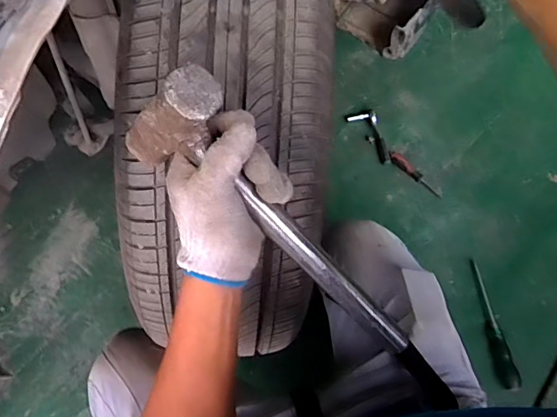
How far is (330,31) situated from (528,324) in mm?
764

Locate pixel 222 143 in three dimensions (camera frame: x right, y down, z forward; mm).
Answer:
(-43, -50, 368)

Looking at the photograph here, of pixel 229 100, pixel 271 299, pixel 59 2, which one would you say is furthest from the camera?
pixel 271 299

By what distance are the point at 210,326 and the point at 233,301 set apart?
0.097ft

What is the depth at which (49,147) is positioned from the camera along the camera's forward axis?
901 millimetres

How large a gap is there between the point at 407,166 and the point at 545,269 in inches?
14.31

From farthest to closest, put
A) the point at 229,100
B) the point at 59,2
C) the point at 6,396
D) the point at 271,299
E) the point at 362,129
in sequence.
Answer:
the point at 362,129, the point at 6,396, the point at 271,299, the point at 229,100, the point at 59,2

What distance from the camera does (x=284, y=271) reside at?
0.492 metres

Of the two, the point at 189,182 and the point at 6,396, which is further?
the point at 6,396

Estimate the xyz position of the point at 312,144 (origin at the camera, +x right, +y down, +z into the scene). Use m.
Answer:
(0.032, -0.061, 0.456)

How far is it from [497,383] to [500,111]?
609mm

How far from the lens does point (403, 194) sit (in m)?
1.071

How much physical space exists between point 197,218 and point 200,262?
0.114ft

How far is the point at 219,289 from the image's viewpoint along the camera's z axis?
15.00 inches

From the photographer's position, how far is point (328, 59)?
462 mm

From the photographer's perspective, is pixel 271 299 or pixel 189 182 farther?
pixel 271 299

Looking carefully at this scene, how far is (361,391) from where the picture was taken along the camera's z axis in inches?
24.44

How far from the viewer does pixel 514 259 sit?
1013 mm

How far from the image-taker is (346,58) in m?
1.153

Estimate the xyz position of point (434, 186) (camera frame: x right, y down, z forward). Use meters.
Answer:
(0.355, -0.050, 1.079)

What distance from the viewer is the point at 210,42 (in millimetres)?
434

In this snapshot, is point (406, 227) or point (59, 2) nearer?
point (59, 2)

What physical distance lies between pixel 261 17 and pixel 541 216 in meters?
0.843
